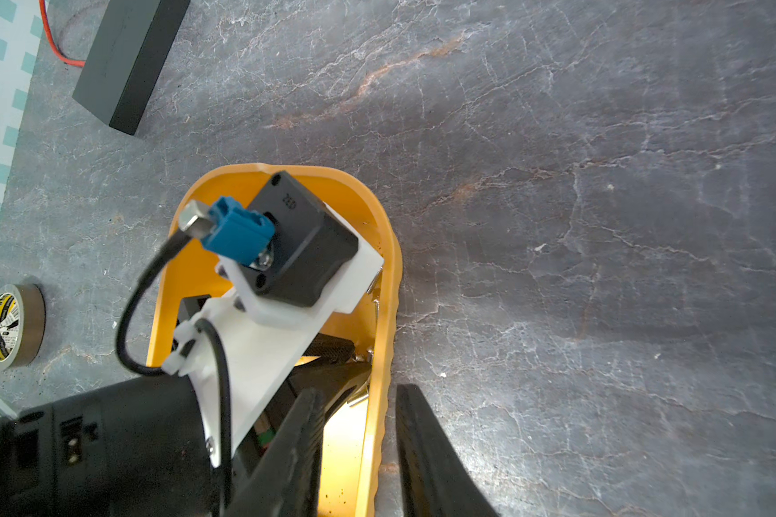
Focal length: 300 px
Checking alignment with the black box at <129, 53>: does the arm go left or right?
Left
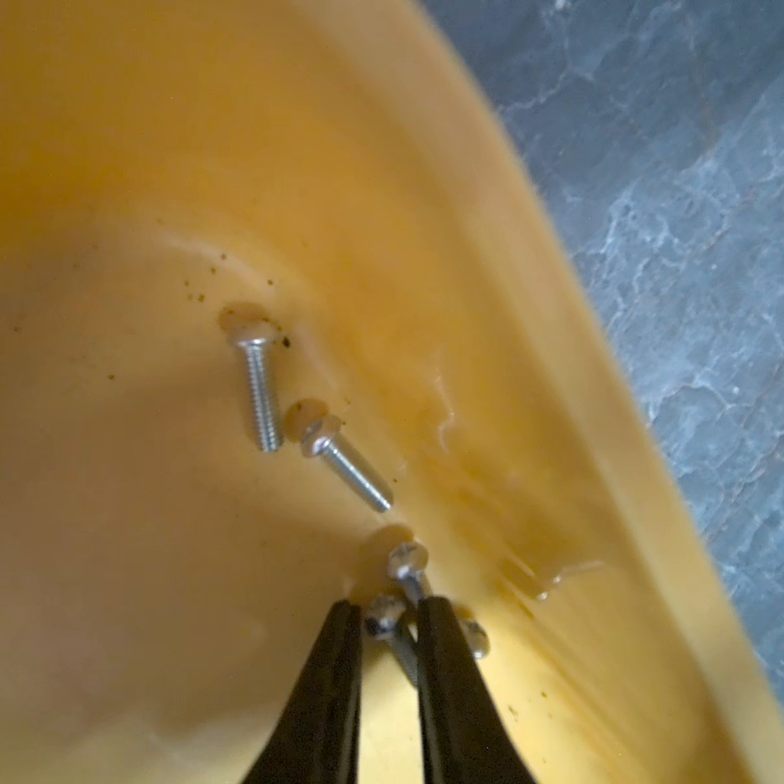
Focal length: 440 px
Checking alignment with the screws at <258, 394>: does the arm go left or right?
Left
